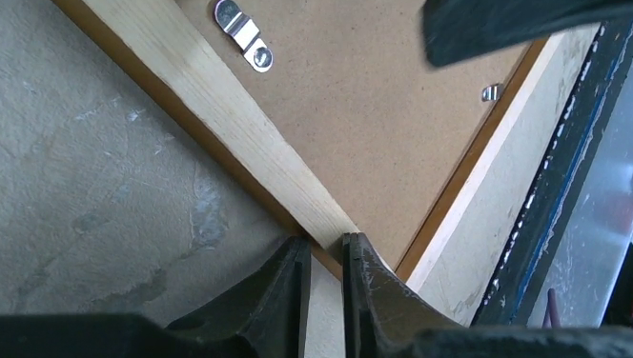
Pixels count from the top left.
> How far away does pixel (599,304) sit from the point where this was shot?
About 64.4 centimeters from the camera.
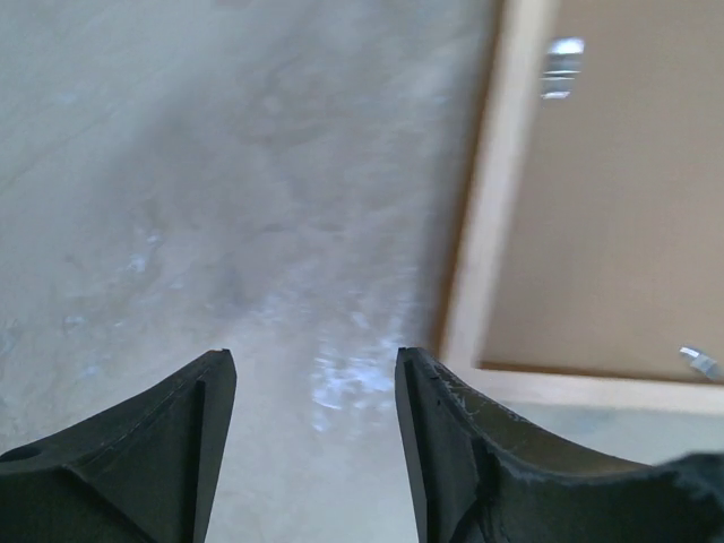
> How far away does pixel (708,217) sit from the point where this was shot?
About 23.0 centimeters from the camera.
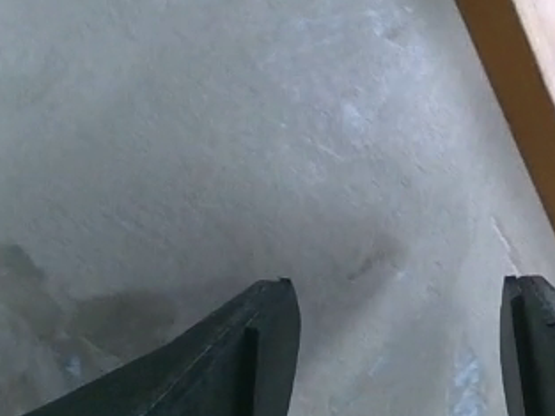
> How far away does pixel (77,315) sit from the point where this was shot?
About 14.3 centimeters from the camera.
